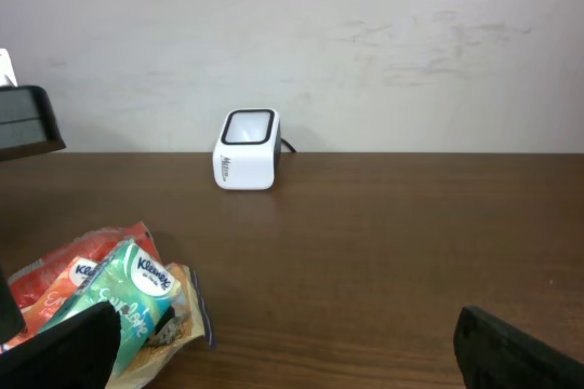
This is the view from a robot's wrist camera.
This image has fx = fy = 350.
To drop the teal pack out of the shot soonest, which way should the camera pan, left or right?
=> Right
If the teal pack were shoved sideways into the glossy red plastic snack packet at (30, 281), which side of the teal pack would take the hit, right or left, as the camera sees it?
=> Left
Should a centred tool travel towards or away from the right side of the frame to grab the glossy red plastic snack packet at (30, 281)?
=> Away from
